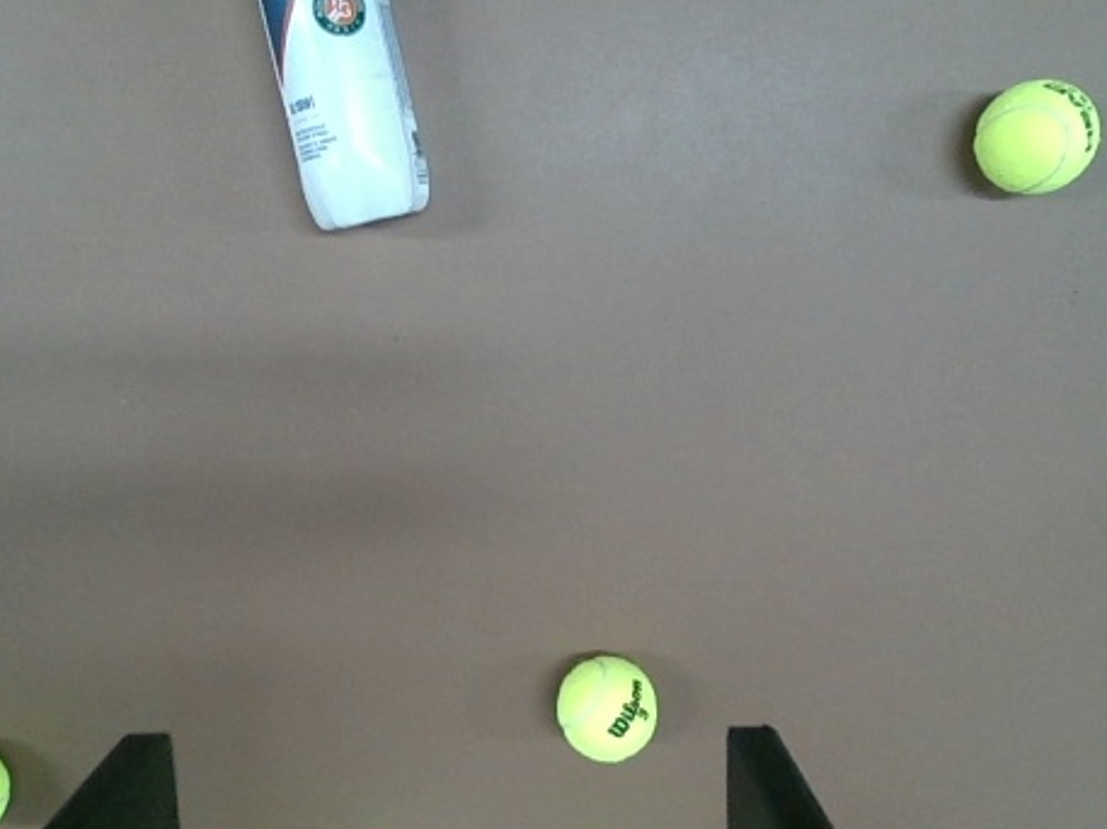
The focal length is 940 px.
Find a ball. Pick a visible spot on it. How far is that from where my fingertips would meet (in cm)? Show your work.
Where the fingertips would meet: pixel (453, 743), depth ≈ 16.4 cm
Ball: pixel (1037, 132), depth ≈ 54.3 cm
Forward = object depth - fingertip depth = 54.3 - 16.4 = 37.9 cm
Right of the fingertips ≈ 31.6 cm
Down from the fingertips ≈ -21.7 cm
Straight-line distance = sqrt(forward^2 + right^2 + down^2) = sqrt(37.9^2 + 31.6^2 + (-21.7)^2) = 53.9 cm
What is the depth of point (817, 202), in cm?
60.5
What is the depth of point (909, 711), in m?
0.679
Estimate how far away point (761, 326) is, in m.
0.622
